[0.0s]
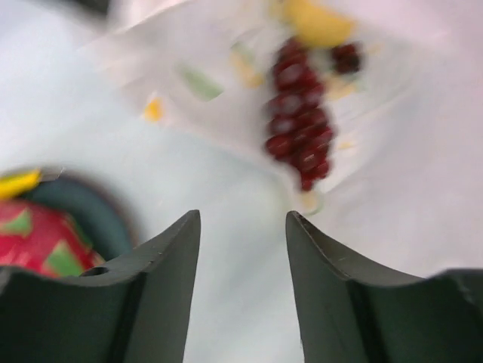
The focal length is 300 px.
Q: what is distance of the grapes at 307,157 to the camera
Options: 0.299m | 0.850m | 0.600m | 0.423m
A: 0.299m
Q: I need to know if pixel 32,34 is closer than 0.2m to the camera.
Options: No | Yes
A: No
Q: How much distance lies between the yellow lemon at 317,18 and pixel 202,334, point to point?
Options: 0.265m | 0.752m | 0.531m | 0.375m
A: 0.375m
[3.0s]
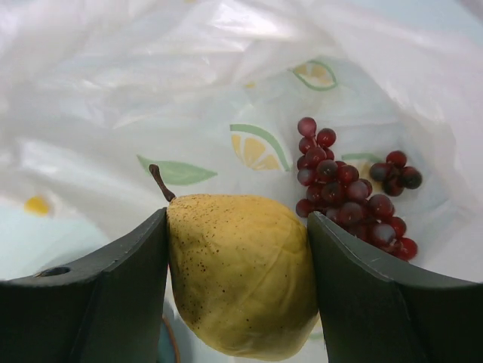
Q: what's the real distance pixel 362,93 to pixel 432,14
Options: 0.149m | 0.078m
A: 0.149m
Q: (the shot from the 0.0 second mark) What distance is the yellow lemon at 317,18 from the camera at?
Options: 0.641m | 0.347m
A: 0.347m
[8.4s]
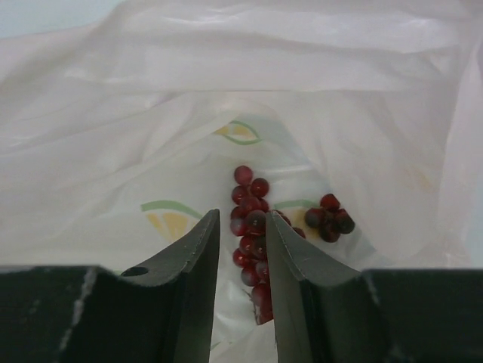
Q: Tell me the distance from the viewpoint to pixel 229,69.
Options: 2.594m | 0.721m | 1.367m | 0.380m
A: 0.380m
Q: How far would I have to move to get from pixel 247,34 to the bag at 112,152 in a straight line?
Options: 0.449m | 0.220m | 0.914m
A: 0.220m
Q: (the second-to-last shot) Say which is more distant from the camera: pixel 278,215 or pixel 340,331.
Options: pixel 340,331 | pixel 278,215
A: pixel 278,215
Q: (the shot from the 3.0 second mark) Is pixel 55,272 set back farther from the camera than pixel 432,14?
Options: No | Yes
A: No
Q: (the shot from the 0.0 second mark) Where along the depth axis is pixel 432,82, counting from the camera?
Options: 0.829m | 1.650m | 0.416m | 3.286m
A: 0.416m
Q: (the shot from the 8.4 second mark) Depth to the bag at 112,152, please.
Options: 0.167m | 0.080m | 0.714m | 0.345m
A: 0.345m
